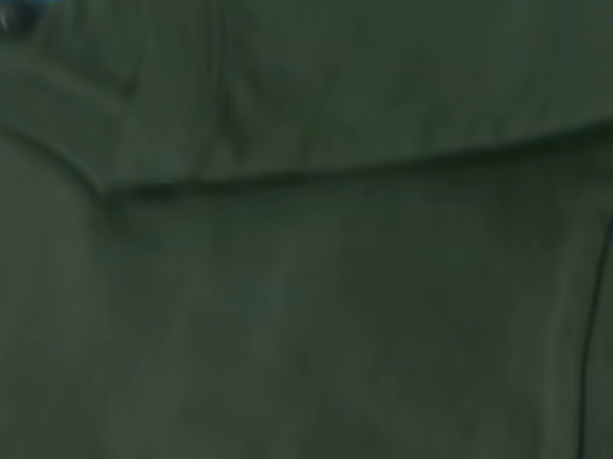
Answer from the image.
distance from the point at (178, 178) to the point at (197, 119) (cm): 2
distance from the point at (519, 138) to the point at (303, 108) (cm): 7
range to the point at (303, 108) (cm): 34
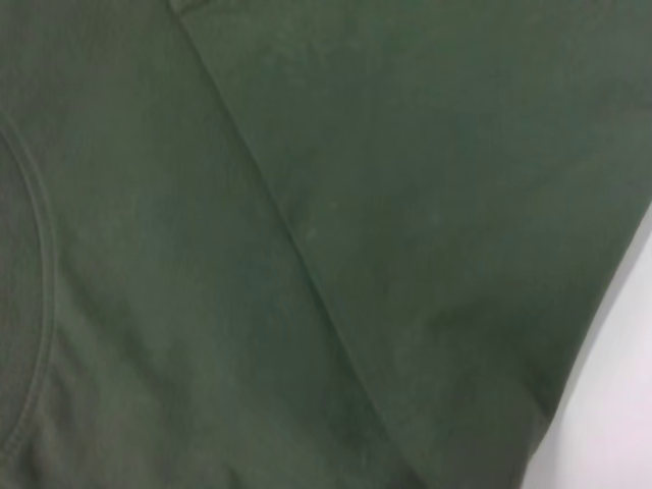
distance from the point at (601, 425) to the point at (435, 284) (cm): 7
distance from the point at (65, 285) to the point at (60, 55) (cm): 8
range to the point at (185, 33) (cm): 22
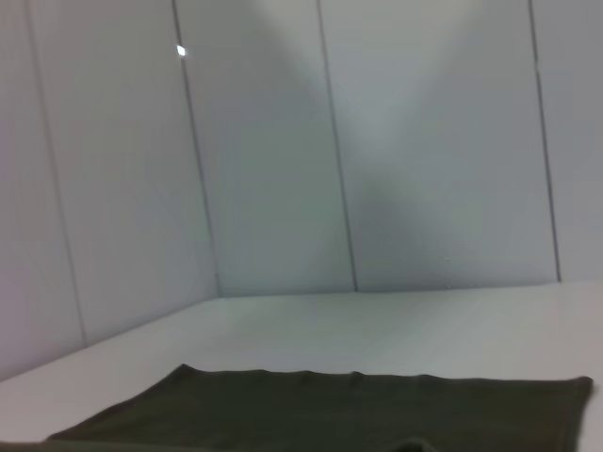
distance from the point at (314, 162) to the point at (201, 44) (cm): 40
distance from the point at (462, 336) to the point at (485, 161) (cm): 39
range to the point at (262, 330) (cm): 100
